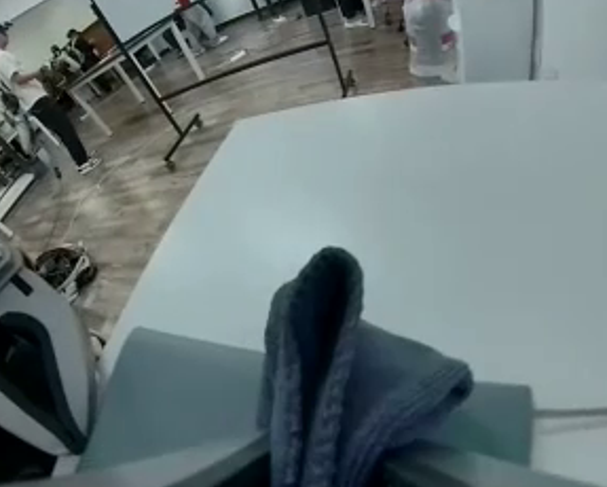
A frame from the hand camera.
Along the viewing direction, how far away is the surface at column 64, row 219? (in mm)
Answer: 2440 millimetres.
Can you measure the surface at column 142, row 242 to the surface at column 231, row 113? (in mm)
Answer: 1222 millimetres.
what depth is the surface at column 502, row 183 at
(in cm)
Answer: 17.2 centimetres.
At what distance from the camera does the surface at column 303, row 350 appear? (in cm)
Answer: 8.8 centimetres.
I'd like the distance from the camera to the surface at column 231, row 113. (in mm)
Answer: 2340 millimetres.
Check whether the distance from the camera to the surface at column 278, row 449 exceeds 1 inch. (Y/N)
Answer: Y.
